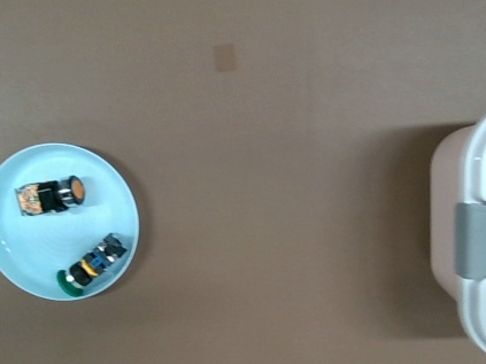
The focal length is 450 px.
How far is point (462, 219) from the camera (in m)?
0.370
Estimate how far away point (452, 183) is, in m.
0.397
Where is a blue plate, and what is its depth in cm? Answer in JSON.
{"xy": [25, 244], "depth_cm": 53.6}
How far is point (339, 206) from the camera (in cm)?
52.0
